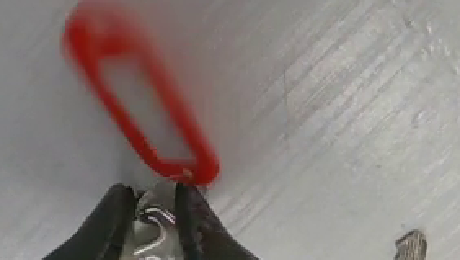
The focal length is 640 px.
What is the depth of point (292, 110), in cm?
14.3
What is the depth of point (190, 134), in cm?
14.5
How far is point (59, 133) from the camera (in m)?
0.145
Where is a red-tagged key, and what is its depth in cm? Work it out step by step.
Position in the image: (103, 33)
Edge pixels: (80, 5), (204, 184)
Apparent size = √((204 − 80)² + (184 − 5)²) = 218 px
True size ≈ 5.0 cm
Distance from the camera = focal length × true size / apparent size = 640 × 5.0 / 218 = 14.7 cm
